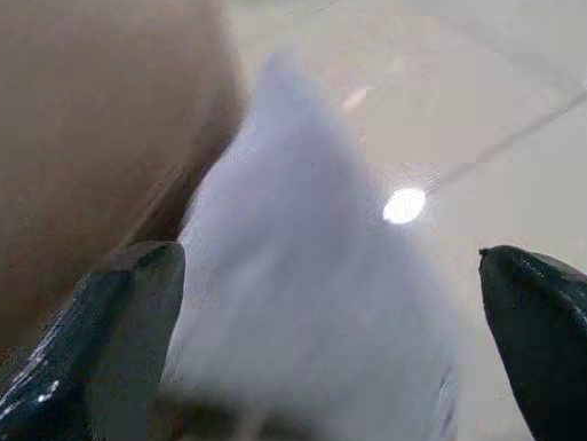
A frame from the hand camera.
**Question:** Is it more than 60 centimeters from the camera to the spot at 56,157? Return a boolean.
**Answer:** false

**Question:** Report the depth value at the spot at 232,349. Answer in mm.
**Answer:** approx. 274 millimeters

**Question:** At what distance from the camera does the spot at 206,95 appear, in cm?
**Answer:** approx. 34.5 centimeters

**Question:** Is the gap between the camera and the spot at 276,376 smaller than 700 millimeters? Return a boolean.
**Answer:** true

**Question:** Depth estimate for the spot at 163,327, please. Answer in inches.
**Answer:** approx. 3.7 inches

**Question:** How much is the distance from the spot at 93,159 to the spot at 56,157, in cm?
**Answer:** approx. 2.1 centimeters

